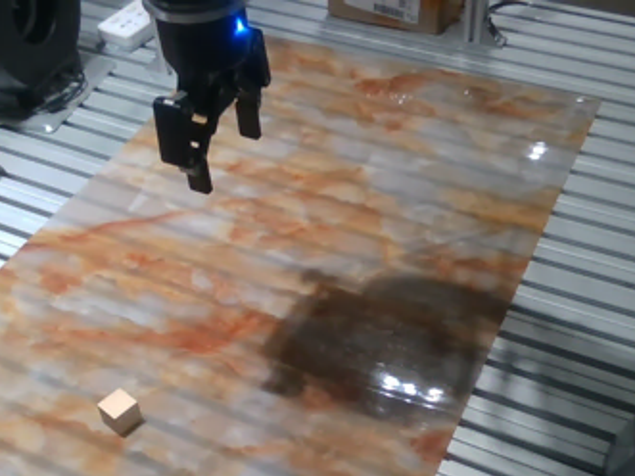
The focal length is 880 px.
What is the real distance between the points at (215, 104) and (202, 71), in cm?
3.7
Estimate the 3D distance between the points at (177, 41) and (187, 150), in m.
0.088
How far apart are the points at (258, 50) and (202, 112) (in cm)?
8.9
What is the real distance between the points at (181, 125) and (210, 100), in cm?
4.5
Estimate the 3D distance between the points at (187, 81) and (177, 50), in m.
0.027
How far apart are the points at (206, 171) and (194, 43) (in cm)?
11.9
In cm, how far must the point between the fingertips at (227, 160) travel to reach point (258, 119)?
4.9
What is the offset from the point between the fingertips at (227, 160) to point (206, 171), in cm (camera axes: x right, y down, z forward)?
-1.2, 2.0, -4.9
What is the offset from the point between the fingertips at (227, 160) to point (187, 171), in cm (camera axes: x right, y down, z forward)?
-2.9, 2.1, -5.0
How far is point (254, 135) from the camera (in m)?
0.857
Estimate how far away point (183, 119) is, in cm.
72.6
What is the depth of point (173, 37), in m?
0.707
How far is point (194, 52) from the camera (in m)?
0.711
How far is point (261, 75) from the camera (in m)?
0.823
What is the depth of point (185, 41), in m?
0.705
